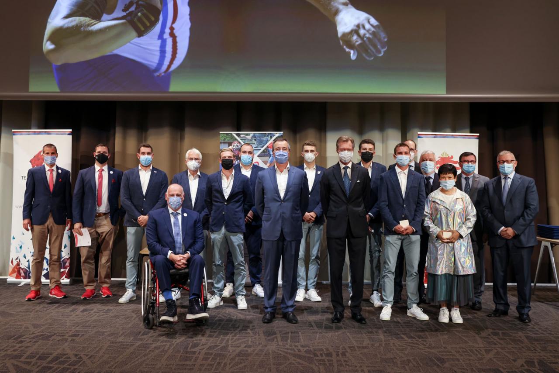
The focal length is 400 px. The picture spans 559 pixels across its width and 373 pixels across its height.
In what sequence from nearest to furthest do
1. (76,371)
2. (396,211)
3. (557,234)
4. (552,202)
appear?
(76,371)
(396,211)
(557,234)
(552,202)

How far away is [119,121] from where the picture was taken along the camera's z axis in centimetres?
561

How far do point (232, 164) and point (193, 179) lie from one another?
587mm

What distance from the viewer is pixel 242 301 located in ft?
13.5

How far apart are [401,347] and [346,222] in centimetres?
112

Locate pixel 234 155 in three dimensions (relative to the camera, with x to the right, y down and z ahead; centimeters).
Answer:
(-59, -41, 522)

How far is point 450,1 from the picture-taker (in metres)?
4.91

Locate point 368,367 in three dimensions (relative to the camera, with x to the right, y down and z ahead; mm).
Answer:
(596, 1217, 2670)

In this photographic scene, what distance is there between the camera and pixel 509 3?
4902mm

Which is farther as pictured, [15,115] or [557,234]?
[15,115]

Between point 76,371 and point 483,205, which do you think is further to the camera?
point 483,205

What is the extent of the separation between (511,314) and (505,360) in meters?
1.35

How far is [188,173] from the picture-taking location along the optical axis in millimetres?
4633

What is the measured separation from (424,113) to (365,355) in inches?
153

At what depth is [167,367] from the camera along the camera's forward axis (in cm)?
267

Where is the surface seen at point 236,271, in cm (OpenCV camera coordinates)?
(-45, 90, 420)

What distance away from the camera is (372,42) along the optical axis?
495cm

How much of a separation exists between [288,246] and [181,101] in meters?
2.89

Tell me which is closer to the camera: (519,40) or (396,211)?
(396,211)

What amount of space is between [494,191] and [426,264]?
101 cm

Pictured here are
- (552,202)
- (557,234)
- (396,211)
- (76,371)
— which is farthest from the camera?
(552,202)

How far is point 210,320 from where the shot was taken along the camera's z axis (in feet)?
12.2

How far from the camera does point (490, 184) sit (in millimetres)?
4004
